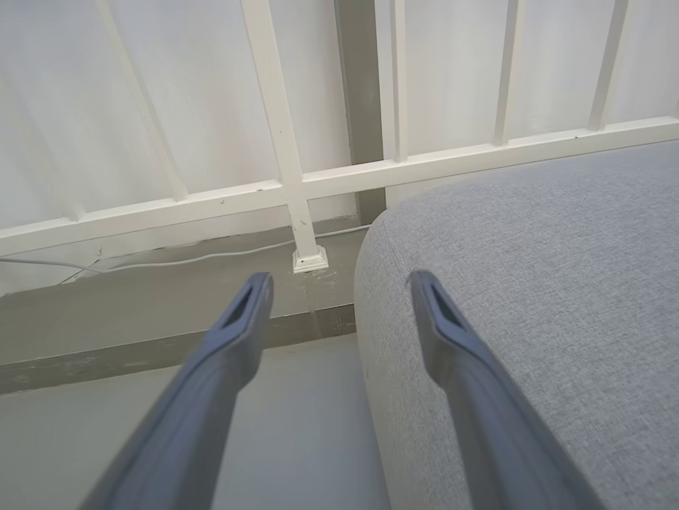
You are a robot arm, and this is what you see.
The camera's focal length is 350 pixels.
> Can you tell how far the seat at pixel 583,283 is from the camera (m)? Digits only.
0.201
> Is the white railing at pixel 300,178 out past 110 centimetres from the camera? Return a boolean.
false
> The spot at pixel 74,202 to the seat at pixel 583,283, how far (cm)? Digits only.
74.5
